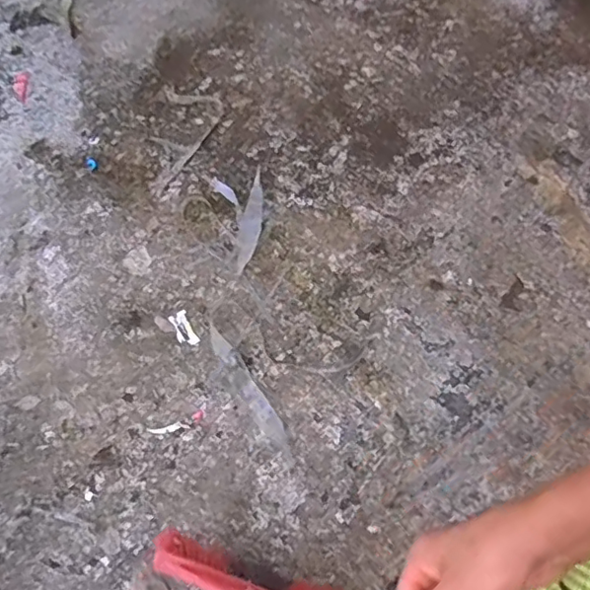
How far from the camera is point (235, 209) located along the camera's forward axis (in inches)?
59.25

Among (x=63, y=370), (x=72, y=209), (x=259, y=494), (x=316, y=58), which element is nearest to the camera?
(x=259, y=494)

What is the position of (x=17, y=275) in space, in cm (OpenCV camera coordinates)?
(-72.6, -5.0, 145.7)

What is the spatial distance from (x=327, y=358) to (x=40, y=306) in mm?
738

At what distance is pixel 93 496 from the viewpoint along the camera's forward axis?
123.5cm

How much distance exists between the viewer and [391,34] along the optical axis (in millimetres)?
1777

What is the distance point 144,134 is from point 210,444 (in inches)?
36.38

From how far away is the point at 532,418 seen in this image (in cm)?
126.0

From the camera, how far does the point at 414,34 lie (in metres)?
1.785

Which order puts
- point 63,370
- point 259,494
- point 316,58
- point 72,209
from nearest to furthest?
1. point 259,494
2. point 63,370
3. point 72,209
4. point 316,58

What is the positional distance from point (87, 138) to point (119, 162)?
139 millimetres

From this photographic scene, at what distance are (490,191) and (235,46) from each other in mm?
917

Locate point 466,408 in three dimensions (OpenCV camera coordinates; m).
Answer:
(0.391, 0.260, 1.275)

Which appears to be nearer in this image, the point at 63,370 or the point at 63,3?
the point at 63,370

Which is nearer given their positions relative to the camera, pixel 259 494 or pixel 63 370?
pixel 259 494

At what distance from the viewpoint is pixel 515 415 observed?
49.83 inches

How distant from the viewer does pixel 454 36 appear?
1781mm

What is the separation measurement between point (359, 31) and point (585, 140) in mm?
767

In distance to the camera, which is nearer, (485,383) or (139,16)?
(485,383)

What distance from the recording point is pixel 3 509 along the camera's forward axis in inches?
48.12

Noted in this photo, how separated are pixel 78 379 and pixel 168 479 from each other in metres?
0.328

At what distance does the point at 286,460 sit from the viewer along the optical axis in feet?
4.062

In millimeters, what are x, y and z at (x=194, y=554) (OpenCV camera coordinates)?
(-184, 477, 1022)
